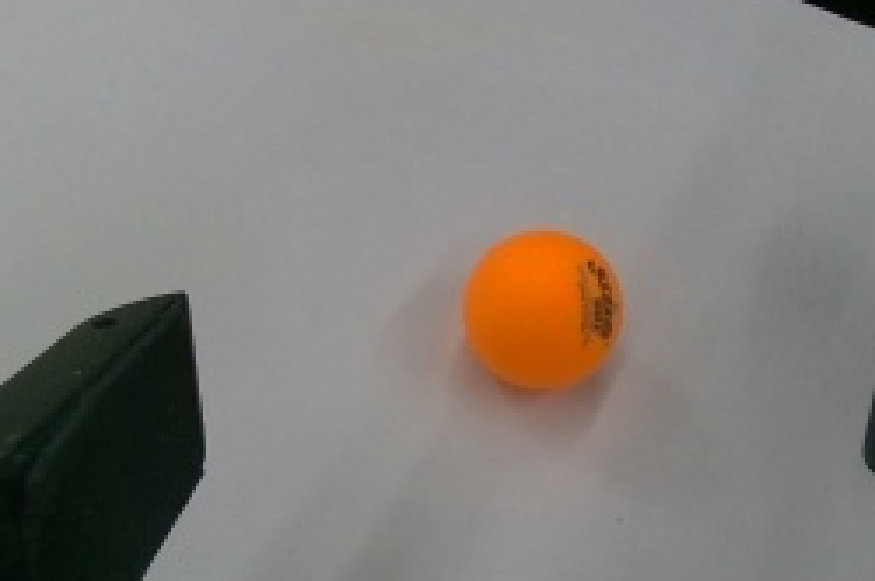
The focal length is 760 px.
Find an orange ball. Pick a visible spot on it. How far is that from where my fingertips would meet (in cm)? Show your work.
Where the fingertips would meet: at (524, 362), depth ~ 11.2 cm
Orange ball: at (547, 309), depth ~ 17.6 cm
Forward = object depth - fingertip depth = 17.6 - 11.2 = 6.4 cm
Right of the fingertips ~ 1.2 cm
Down from the fingertips ~ -0.8 cm
Distance = sqrt(forward**2 + right**2 + down**2) = sqrt(6.4**2 + 1.2**2 + (-0.8)**2) = 6.6 cm
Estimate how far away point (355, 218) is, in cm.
22.9
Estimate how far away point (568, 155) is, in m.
0.26
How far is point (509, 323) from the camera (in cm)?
17.9
